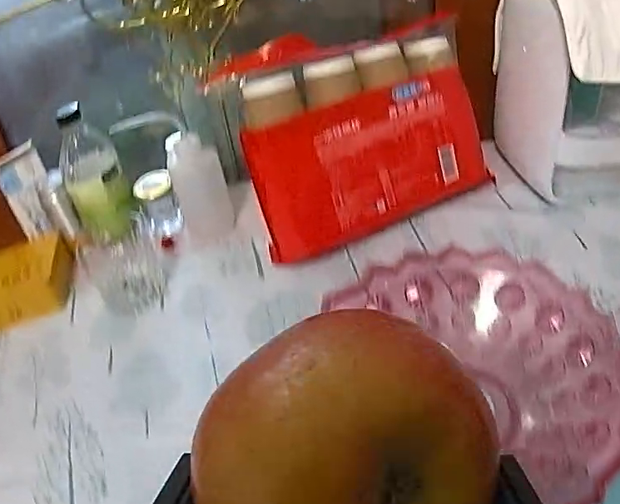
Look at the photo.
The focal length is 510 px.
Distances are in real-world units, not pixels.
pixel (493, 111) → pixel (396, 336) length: 27.2 inches
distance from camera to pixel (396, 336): 3.6 inches
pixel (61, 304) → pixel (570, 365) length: 21.9 inches
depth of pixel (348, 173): 20.8 inches
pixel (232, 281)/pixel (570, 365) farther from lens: Pixel (232, 281)
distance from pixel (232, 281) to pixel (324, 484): 19.6 inches
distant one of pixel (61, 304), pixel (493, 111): Pixel (493, 111)
